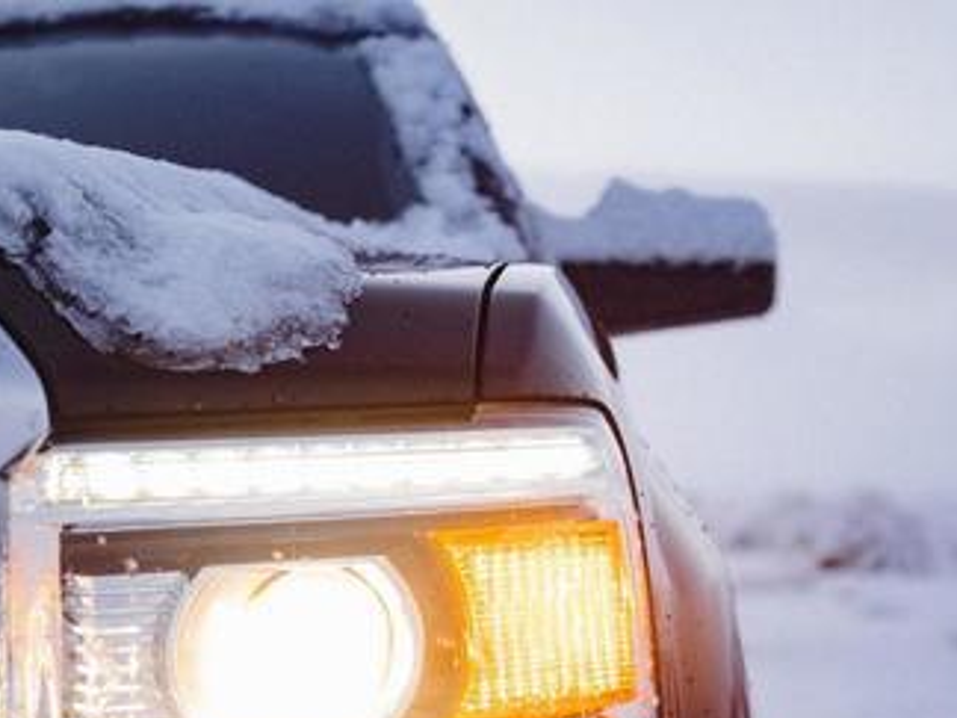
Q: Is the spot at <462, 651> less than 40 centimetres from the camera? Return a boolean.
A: False
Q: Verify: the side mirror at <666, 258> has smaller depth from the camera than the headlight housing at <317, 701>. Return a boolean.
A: False
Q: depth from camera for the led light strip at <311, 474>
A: That's 97.0 centimetres.
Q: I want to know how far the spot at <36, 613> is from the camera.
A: It's 92.3 centimetres away.
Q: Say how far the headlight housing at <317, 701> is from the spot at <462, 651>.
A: Around 8.0 centimetres.
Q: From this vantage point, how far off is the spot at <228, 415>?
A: 97.3 centimetres or so.
